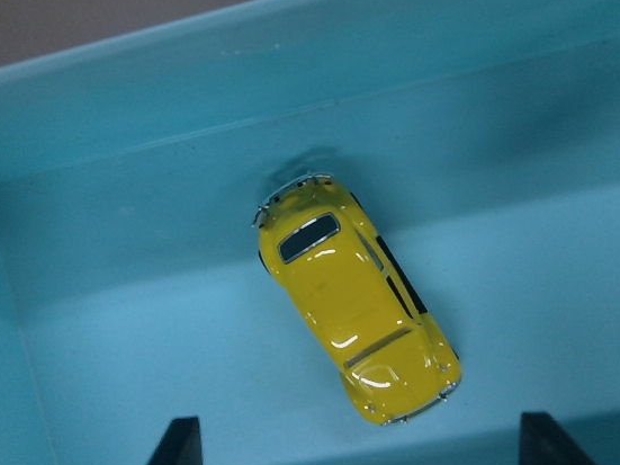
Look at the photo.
Input: What's the biggest dimension of the car? Tell me briefly.
Output: around 11.0 centimetres
Input: the car broader than 2.9 centimetres
Output: Yes.
